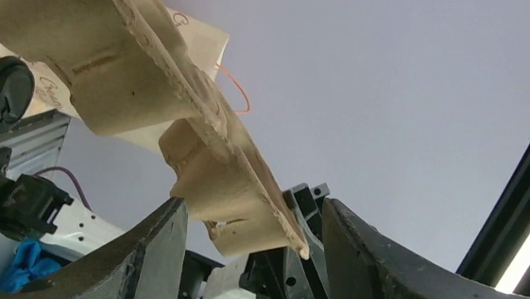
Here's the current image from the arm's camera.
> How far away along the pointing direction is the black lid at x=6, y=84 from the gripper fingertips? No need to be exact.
9 in
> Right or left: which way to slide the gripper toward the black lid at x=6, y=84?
left
